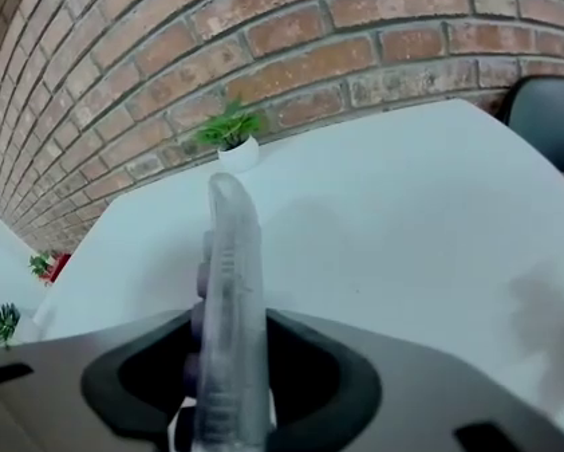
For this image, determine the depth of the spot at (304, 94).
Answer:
276 millimetres.
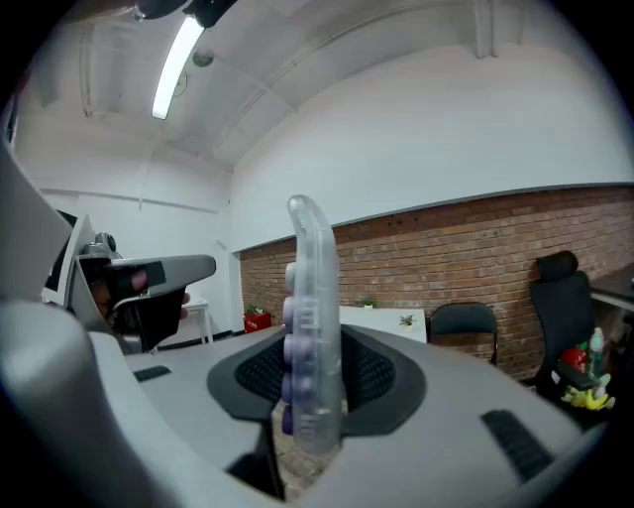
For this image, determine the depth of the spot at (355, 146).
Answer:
1014 millimetres.
